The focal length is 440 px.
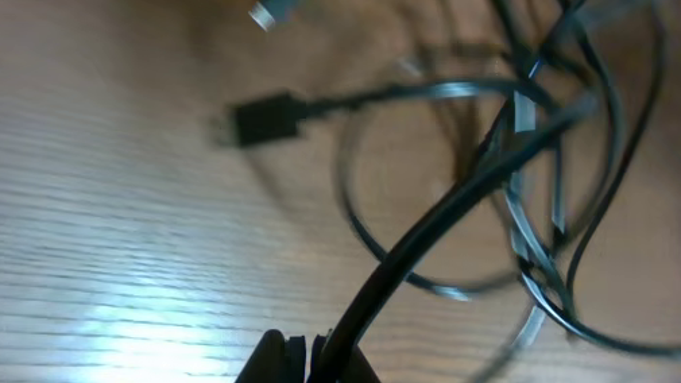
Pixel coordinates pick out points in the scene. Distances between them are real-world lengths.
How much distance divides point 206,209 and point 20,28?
0.305ft

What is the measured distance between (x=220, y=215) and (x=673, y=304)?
35.1 cm

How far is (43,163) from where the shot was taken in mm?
156

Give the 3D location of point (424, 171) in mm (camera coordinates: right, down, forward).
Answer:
(42, -10, 226)

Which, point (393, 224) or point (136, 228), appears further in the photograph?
point (393, 224)

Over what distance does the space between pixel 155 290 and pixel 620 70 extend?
281 millimetres

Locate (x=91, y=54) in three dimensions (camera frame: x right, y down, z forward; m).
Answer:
(-0.092, -0.050, 0.155)

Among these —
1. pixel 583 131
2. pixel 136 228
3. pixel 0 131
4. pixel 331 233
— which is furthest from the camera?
pixel 583 131

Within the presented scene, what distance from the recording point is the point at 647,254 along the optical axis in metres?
0.318

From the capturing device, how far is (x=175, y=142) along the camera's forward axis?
17.4cm

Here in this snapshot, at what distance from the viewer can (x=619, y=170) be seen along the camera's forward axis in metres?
0.287

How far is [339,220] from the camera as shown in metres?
0.212

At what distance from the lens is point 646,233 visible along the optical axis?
0.313 metres

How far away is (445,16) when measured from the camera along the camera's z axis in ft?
0.695

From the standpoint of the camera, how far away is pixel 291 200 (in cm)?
20.0

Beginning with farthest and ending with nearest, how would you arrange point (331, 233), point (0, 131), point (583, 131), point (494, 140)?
1. point (583, 131)
2. point (494, 140)
3. point (331, 233)
4. point (0, 131)

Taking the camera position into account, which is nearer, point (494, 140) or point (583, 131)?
point (494, 140)

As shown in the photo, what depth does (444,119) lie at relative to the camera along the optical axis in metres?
0.224

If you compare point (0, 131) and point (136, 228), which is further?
point (136, 228)

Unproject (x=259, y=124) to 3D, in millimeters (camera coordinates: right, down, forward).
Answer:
(-35, -28, 186)

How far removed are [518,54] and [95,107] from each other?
0.665ft

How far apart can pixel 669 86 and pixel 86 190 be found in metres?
0.334

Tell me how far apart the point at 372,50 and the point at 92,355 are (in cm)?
18.1
